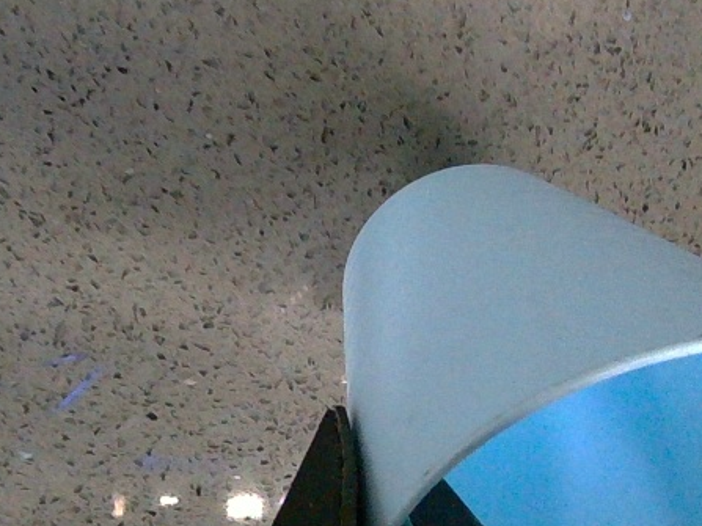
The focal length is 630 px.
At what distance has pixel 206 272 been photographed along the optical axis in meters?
0.169

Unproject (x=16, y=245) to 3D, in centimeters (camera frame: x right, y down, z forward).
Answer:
(-8.7, -0.5, 15.6)

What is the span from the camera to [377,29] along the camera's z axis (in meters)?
0.174

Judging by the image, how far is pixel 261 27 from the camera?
167mm

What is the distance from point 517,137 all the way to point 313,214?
2.49 inches

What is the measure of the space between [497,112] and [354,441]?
12.4 cm

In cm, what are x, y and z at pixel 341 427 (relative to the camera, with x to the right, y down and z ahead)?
(-0.1, 2.4, 9.1)

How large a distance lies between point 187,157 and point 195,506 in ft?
0.322

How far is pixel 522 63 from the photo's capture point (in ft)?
0.607

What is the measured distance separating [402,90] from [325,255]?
0.050 meters

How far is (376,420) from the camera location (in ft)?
0.281

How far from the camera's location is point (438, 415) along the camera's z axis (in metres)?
0.075

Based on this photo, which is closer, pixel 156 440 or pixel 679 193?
pixel 156 440

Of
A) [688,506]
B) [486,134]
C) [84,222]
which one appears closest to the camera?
[688,506]

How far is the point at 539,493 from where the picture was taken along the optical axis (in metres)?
0.134

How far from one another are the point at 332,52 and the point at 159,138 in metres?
0.052

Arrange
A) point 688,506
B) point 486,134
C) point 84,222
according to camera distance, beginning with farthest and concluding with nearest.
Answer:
1. point 486,134
2. point 84,222
3. point 688,506

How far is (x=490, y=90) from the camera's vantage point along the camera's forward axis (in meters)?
0.183

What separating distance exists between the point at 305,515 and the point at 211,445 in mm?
109

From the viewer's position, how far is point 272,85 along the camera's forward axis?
0.169 m

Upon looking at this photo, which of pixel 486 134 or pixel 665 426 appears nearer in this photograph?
pixel 665 426

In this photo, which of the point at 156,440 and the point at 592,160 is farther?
the point at 592,160

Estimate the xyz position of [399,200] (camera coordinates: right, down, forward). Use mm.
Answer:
(10, -14, 141)
